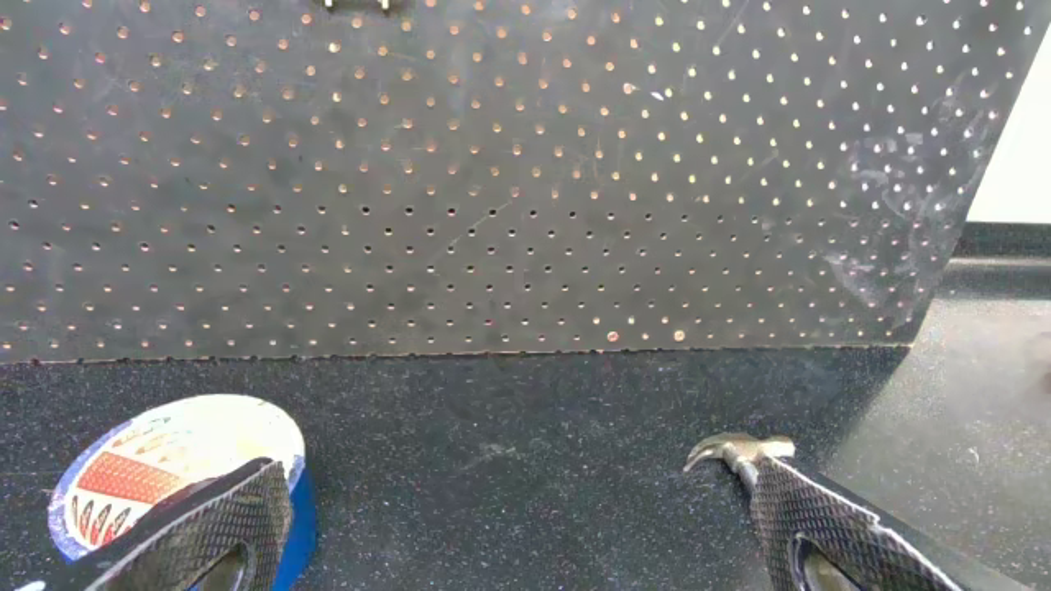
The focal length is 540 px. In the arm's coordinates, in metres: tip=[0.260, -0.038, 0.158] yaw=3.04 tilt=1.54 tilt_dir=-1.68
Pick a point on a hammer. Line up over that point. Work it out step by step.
Hammer: at (739, 447)
Where the gripper would land: below the picture
Gap right in the picture ≈ 0.133 m
Gap up in the picture ≈ 0.152 m
Picture right, in the arm's axes = (cos(yaw), sin(yaw)) = (cos(3.04), sin(3.04)) = (-0.995, 0.101)
Picture up, in the arm's axes = (-sin(yaw), cos(yaw)) = (-0.101, -0.995)
Move = gap right × picture right + gap up × picture up = 0.133 × (-0.995, 0.101) + 0.152 × (-0.101, -0.995) = (-0.148, -0.138) m
Goal = tip + move = (0.260, -0.038) + (-0.148, -0.138) = (0.112, -0.176) m
Length of the move = √((-0.148)² + (-0.138)²) = 0.202 m
Lined up already (within 0.02 m)? 0.202 ≥ 0.02, so no
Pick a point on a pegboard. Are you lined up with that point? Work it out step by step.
Pegboard: at (495, 197)
Where the gripper would land: below the picture
Gap right in the picture ≈ -0.018 m
Gap up in the picture ≈ 0.245 m
Picture right, in the arm's axes = (cos(yaw), sin(yaw)) = (cos(3.04), sin(3.04)) = (-0.995, 0.101)
Picture up, in the arm's axes = (-sin(yaw), cos(yaw)) = (-0.101, -0.995)
Move = gap right × picture right + gap up × picture up = -0.018 × (-0.995, 0.101) + 0.245 × (-0.101, -0.995) = (-0.007, -0.246) m
Goal = tip + move = (0.260, -0.038) + (-0.007, -0.246) = (0.253, -0.284) m
Length of the move = √((-0.007)² + (-0.246)²) = 0.246 m
Lined up (within 0.02 m)? 0.246 ≥ 0.02, so no
